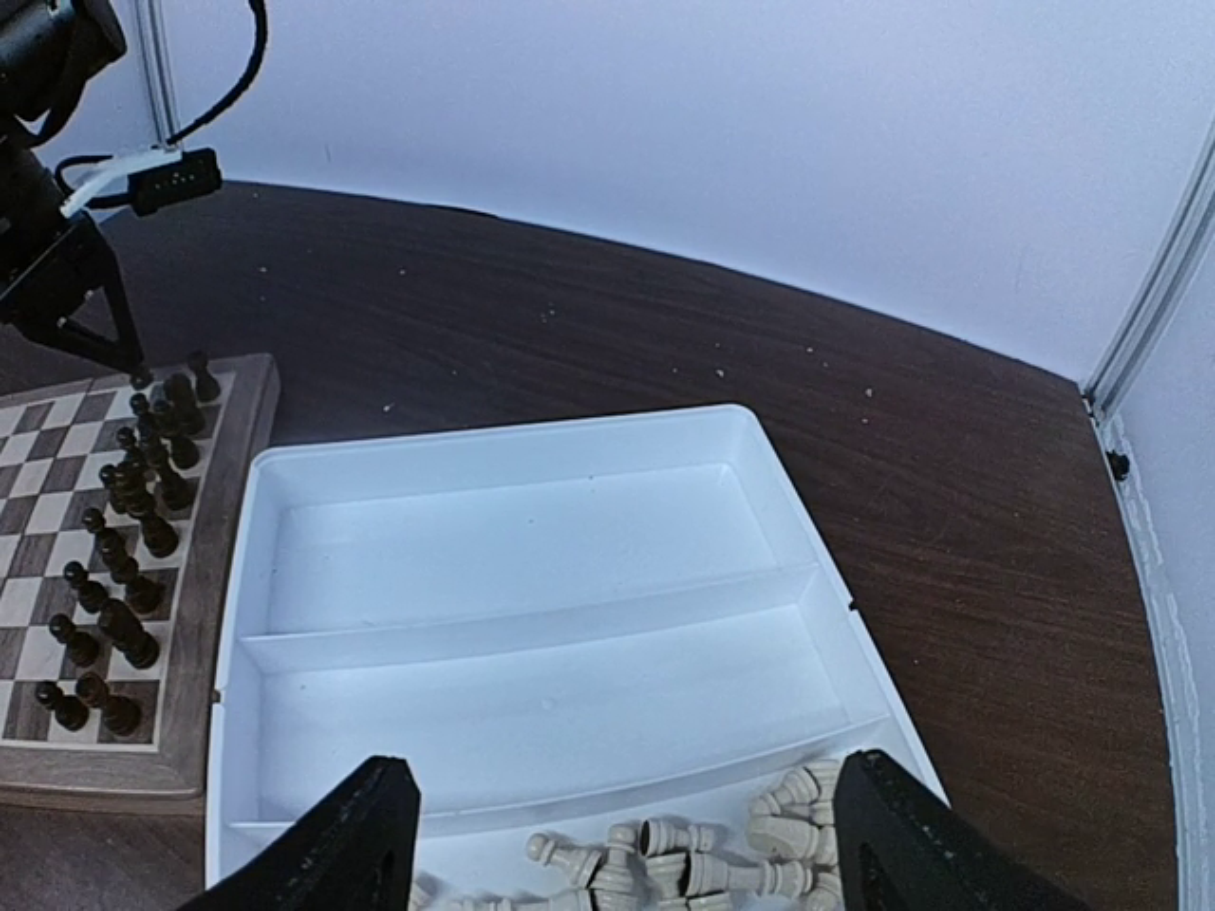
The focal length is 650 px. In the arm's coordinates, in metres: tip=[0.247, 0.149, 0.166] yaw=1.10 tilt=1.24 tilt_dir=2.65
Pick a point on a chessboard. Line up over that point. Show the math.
Chessboard: pixel (57, 431)
Spot straight below the gripper: (595, 908)
Gap right in the image ~ -0.360 m
Gap up in the image ~ 0.206 m
Image right, in the arm's axes = (cos(yaw), sin(yaw)) = (cos(1.10), sin(1.10)) = (0.454, 0.891)
Image up, in the arm's axes = (-sin(yaw), cos(yaw)) = (-0.891, 0.454)
Move = gap right * image right + gap up * image up = -0.360 * (0.454, 0.891) + 0.206 * (-0.891, 0.454) = (-0.347, -0.227) m
New position = tip + move = (0.247, 0.149) + (-0.347, -0.227) = (-0.100, -0.078) m
Length of the move = sqrt((-0.347)**2 + (-0.227)**2) = 0.415 m
Lined up before moving (within 0.02 m)? 0.415 >= 0.02, so no
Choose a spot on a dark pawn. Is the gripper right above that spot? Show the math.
Dark pawn: pixel (120, 710)
Spot straight below the gripper: (595, 908)
Gap right in the image ~ -0.199 m
Gap up in the image ~ 0.041 m
Image right, in the arm's axes = (cos(yaw), sin(yaw)) = (cos(1.10), sin(1.10)) = (0.454, 0.891)
Image up, in the arm's axes = (-sin(yaw), cos(yaw)) = (-0.891, 0.454)
Move = gap right * image right + gap up * image up = -0.199 * (0.454, 0.891) + 0.041 * (-0.891, 0.454) = (-0.127, -0.159) m
New position = tip + move = (0.247, 0.149) + (-0.127, -0.159) = (0.120, -0.010) m
Length of the move = sqrt((-0.127)**2 + (-0.159)**2) = 0.203 m
Lined up (within 0.02 m)? 0.203 >= 0.02, so no
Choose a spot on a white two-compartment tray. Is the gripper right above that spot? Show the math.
White two-compartment tray: pixel (589, 617)
Spot straight below the gripper: (595, 908)
Gap right in the image ~ -0.005 m
Gap up in the image ~ 0.124 m
Image right, in the arm's axes = (cos(yaw), sin(yaw)) = (cos(1.10), sin(1.10)) = (0.454, 0.891)
Image up, in the arm's axes = (-sin(yaw), cos(yaw)) = (-0.891, 0.454)
Move = gap right * image right + gap up * image up = -0.005 * (0.454, 0.891) + 0.124 * (-0.891, 0.454) = (-0.113, 0.052) m
New position = tip + move = (0.247, 0.149) + (-0.113, 0.052) = (0.134, 0.201) m
Length of the move = sqrt((-0.113)**2 + 0.052**2) = 0.124 m
Lined up (within 0.02 m)? 0.124 >= 0.02, so no
